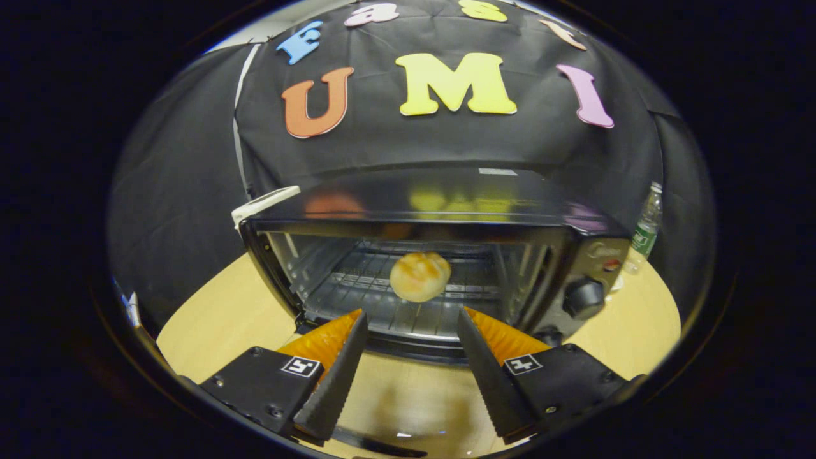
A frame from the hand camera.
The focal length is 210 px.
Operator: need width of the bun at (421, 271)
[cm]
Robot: 7.2cm.
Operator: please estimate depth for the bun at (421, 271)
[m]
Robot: 0.231m.
